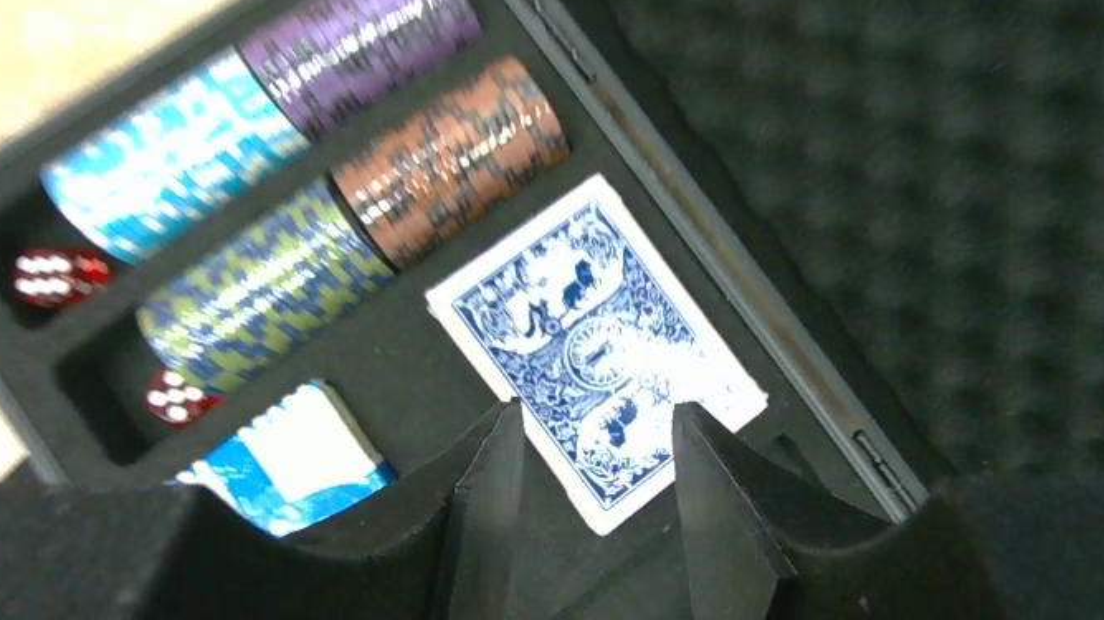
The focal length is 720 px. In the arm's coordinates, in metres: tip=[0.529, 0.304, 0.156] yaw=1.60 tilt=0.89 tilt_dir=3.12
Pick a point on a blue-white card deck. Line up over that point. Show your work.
Blue-white card deck: at (584, 334)
Going straight down, the gripper lands at: (583, 386)
Gap right in the picture ≈ -0.001 m
Gap up in the picture ≈ 0.016 m
Picture right, in the arm's axes = (cos(yaw), sin(yaw)) = (cos(1.60), sin(1.60)) = (-0.029, 1.000)
Picture up, in the arm's axes = (-sin(yaw), cos(yaw)) = (-1.000, -0.029)
Move = gap right × picture right + gap up × picture up = -0.001 × (-0.029, 1.000) + 0.016 × (-1.000, -0.029) = (-0.016, -0.001) m
Target = tip + move = (0.529, 0.304) + (-0.016, -0.001) = (0.513, 0.303) m
Length of the move = √((-0.016)² + (-0.001)²) = 0.016 m
Lined up to begin with (within 0.02 m)? 0.016 < 0.02, so yes
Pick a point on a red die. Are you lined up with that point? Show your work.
Red die: at (58, 276)
Going straight down, the gripper lands at: (583, 386)
Gap right in the picture ≈ -0.169 m
Gap up in the picture ≈ 0.035 m
Picture right, in the arm's axes = (cos(yaw), sin(yaw)) = (cos(1.60), sin(1.60)) = (-0.029, 1.000)
Picture up, in the arm's axes = (-sin(yaw), cos(yaw)) = (-1.000, -0.029)
Move = gap right × picture right + gap up × picture up = -0.169 × (-0.029, 1.000) + 0.035 × (-1.000, -0.029) = (-0.030, -0.170) m
Target = tip + move = (0.529, 0.304) + (-0.030, -0.170) = (0.499, 0.134) m
Length of the move = √((-0.030)² + (-0.170)²) = 0.173 m
Lined up (within 0.02 m)? 0.173 ≥ 0.02, so no
